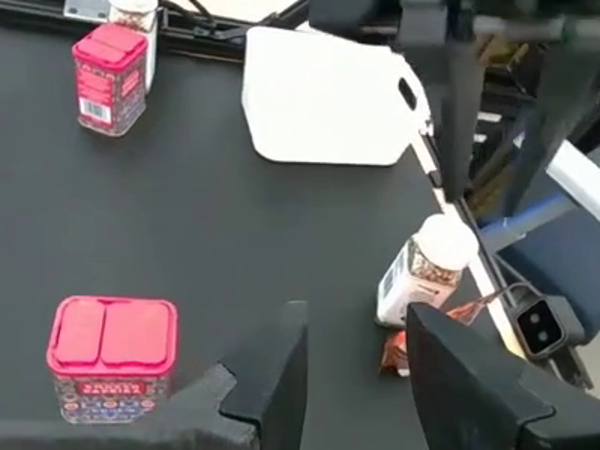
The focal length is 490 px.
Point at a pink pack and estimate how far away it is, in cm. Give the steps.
Pixel: (110, 354)
Endpoints: (47, 359), (174, 359)
Apparent span = 174 - 47 = 127 px
Actual span ≈ 6.5 cm
Distance = focal length × actual span / apparent span = 490 × 6.5 / 127 = 25.1 cm
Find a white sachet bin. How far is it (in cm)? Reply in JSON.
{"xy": [333, 93], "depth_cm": 54.0}
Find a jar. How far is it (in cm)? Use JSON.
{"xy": [423, 273], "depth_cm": 37.1}
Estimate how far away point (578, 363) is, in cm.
42.3
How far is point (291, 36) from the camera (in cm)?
53.7
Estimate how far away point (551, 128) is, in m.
0.197
